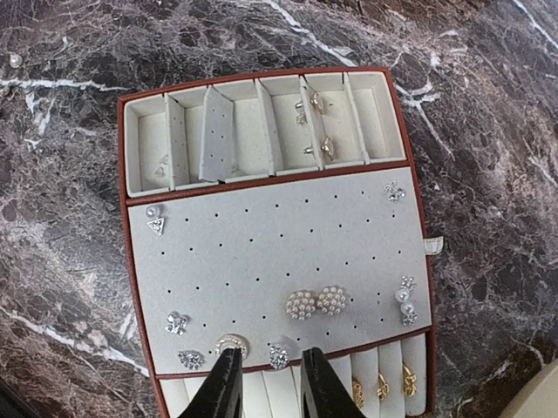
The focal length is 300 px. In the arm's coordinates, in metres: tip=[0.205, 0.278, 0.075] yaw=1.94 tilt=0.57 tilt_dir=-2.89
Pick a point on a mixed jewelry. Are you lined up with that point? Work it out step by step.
Mixed jewelry: at (299, 305)
Going straight down, the gripper lands at: (265, 329)
Offset right in the picture ≈ 0.015 m
Offset up in the picture ≈ 0.013 m
Picture right, in the arm's axes = (cos(yaw), sin(yaw)) = (cos(1.94), sin(1.94)) = (-0.361, 0.933)
Picture up, in the arm's axes = (-sin(yaw), cos(yaw)) = (-0.933, -0.361)
Move = offset right × picture right + offset up × picture up = 0.015 × (-0.361, 0.933) + 0.013 × (-0.933, -0.361) = (-0.018, 0.009) m
Goal = tip + move = (0.205, 0.278) + (-0.018, 0.009) = (0.187, 0.287) m
Distance to move = √((-0.018)² + 0.009²) = 0.02012 m
Lined up (within 0.02 m)? 0.02012 ≥ 0.02, so no
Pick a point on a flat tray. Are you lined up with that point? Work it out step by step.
Flat tray: at (270, 252)
Going straight down, the gripper lands at: (265, 329)
Offset right in the picture ≈ 0.002 m
Offset up in the picture ≈ 0.037 m
Picture right, in the arm's axes = (cos(yaw), sin(yaw)) = (cos(1.94), sin(1.94)) = (-0.361, 0.933)
Picture up, in the arm's axes = (-sin(yaw), cos(yaw)) = (-0.933, -0.361)
Move = offset right × picture right + offset up × picture up = 0.002 × (-0.361, 0.933) + 0.037 × (-0.933, -0.361) = (-0.035, -0.011) m
Goal = tip + move = (0.205, 0.278) + (-0.035, -0.011) = (0.170, 0.267) m
Distance to move = √((-0.035)² + (-0.011)²) = 0.037 m
Lined up (within 0.02 m)? 0.037 ≥ 0.02, so no
